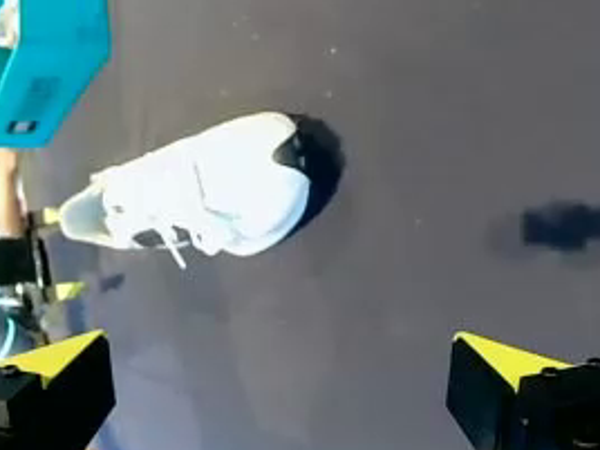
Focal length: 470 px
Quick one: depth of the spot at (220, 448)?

~52.0 cm

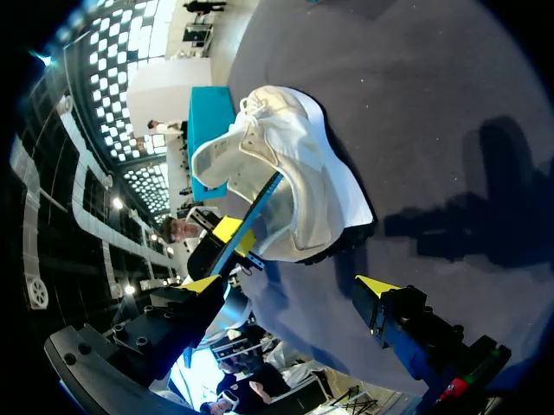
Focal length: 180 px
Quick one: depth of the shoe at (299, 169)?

~16.2 cm

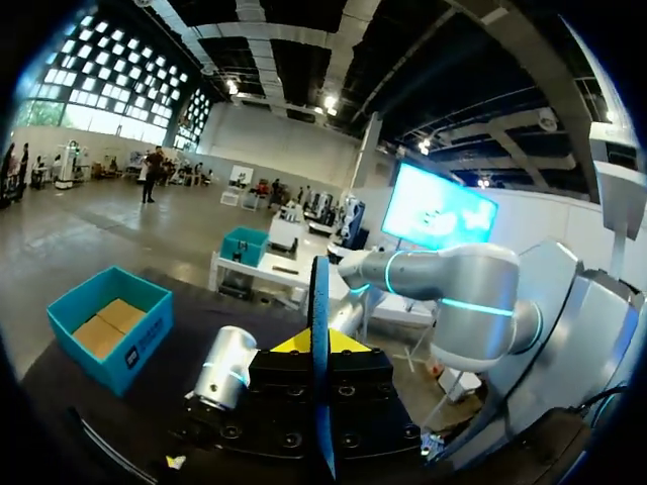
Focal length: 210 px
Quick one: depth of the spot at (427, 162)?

~749.7 cm

